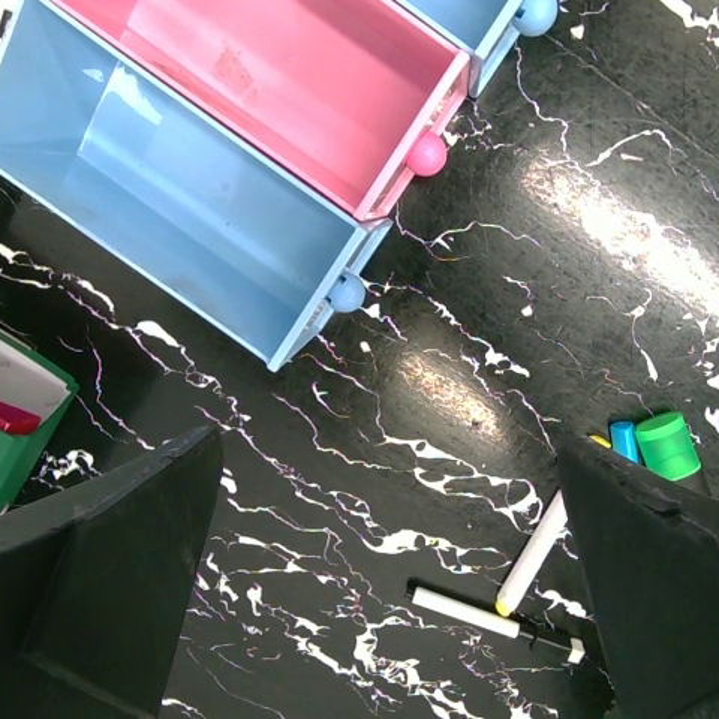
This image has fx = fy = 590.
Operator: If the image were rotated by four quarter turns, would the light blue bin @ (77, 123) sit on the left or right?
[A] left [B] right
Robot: A
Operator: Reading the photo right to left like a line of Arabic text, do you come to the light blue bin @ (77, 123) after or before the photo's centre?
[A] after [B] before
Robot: A
